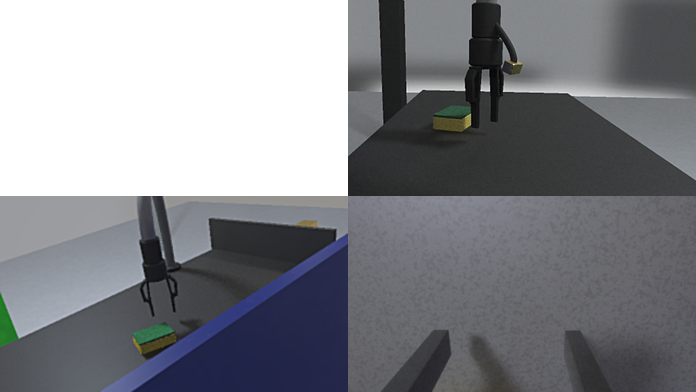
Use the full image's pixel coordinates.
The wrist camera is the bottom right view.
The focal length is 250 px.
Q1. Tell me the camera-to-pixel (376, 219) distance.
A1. Roughly 14.3 cm

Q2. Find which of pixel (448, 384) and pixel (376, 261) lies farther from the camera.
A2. Pixel (448, 384)

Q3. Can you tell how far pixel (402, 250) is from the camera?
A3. Roughly 14.8 cm

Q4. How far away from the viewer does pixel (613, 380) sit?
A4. Roughly 17.6 cm

